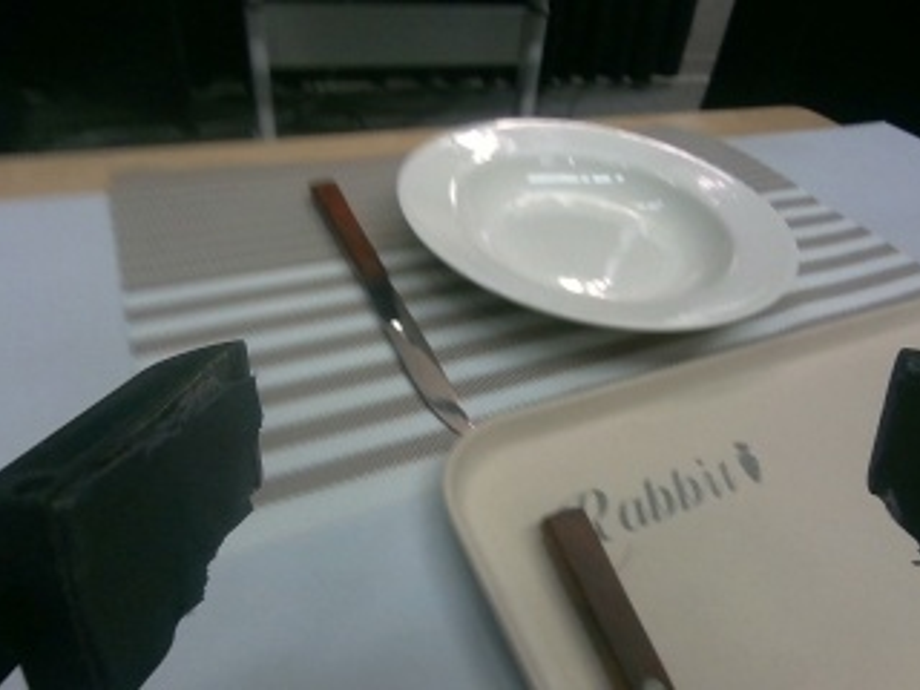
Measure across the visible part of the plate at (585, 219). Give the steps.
Physical size ≈ 20.6 cm
Opposite edges: (401, 176), (795, 274)
Size in the image = √((795 - 401)² + (274 - 176)²) = 406 px
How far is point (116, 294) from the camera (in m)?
0.282
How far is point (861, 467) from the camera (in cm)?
25.9
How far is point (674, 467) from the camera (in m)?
0.245
